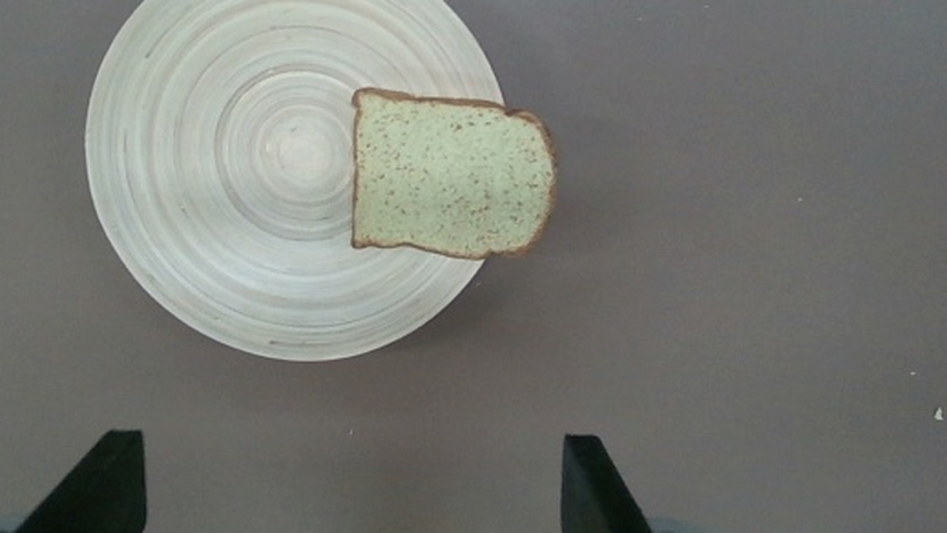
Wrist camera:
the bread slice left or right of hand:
right
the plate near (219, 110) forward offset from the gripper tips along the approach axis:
35.9 centimeters
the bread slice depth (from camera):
48.3 centimeters
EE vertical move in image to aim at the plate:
up
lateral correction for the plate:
left
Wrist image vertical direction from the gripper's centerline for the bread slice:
up
